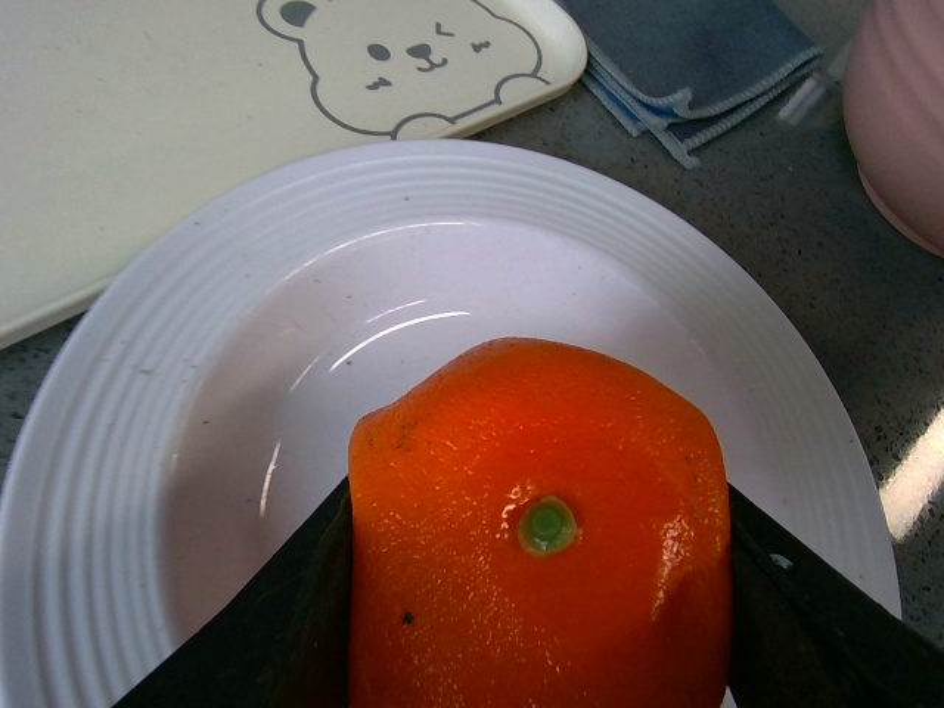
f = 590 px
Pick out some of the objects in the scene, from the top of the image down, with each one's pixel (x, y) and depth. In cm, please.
blue cloth: [682, 73]; 27.5 cm
pink vase: [894, 75]; 22.4 cm
cream bear tray: [118, 121]; 20.3 cm
white plate: [211, 397]; 14.2 cm

